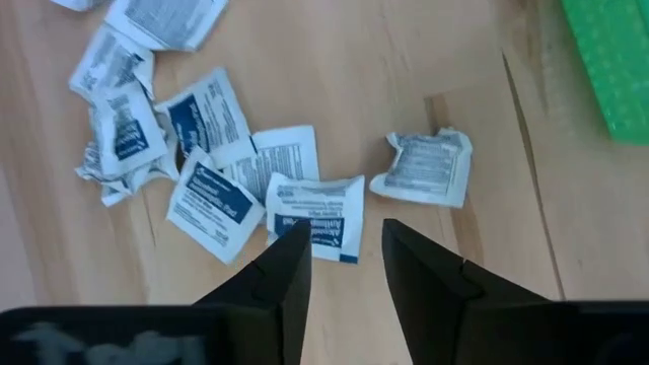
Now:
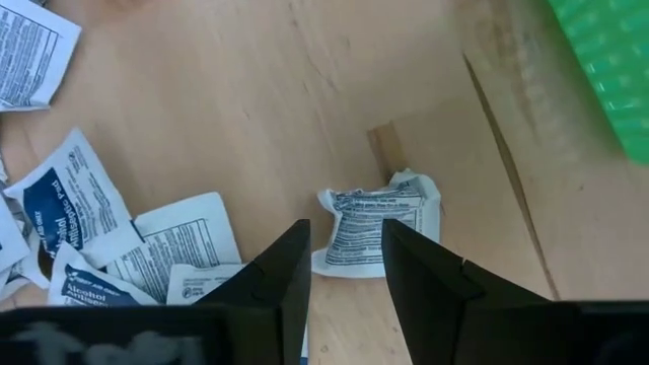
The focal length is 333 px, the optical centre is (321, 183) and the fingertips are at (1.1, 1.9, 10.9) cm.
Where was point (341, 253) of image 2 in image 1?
[397, 179]
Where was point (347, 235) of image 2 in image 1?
[403, 166]
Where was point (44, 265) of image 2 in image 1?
[178, 161]
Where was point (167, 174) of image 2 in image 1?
[273, 110]
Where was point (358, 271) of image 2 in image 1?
[406, 194]
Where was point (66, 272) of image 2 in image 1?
[195, 167]
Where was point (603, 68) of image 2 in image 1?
[600, 70]
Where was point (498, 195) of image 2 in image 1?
[513, 157]
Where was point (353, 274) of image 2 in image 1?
[402, 196]
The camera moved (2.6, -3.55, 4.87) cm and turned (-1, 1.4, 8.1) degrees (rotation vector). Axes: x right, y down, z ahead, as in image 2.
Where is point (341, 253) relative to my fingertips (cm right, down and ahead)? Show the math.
Match in image 1: (397, 179)
Lens distortion: small
Corrected for the turn = (397, 179) rotated by (1, -1.4, -8.1) degrees = (387, 163)
Shift in y = 163 - 253 = -90 px
Pixels from centre = 163 - 183 = -20 px
Depth = (focal length × move down - pixels from centre × move ahead) / shift = (333 × (-3.55) - (-20) × 4.87) / (-90) = (-1182.15 - (-97.4)) / (-90) = -1084.75 / (-90) = 12.1 cm
Right of the camera = (x - centre x) × depth / focal length = (341 - 321) × 12.1 / 333 = 0.7 cm
Down from the camera = (y - centre y) × depth / focal length = (253 - 183) × 12.1 / 333 = 2.5 cm
Offset = (right, down, depth) - fingertips = (0.7, 2.5, 12.1) - (1.1, 1.9, 10.9) = (-0.4, 0.6, 1.2) cm
If I closed now, would that point be between the fingertips? maybe
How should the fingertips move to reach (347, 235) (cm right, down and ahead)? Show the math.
Match in image 1: (403, 166)
Lens distortion: small
Corrected for the turn = (403, 166) rotated by (1, -1.4, -8.1) degrees = (391, 150)
Shift in y = 150 - 235 = -85 px
Pixels from centre = 150 - 183 = -33 px
Depth = (focal length × move down - pixels from centre × move ahead) / shift = (333 × (-3.55) - (-33) × 4.87) / (-85) = (-1182.15 - (-160.71)) / (-85) = -1021.44 / (-85) = 12.0 cm
Right of the camera = (x - centre x) × depth / focal length = (347 - 321) × 12.0 / 333 = 0.9 cm
Down from the camera = (y - centre y) × depth / focal length = (235 - 183) × 12.0 / 333 = 1.9 cm
Offset = (right, down, depth) - fingertips = (0.9, 1.9, 12.0) - (1.1, 1.9, 10.9) = (-0.2, 0.0, 1.1) cm
If I closed now, would that point be between the fingertips? maybe
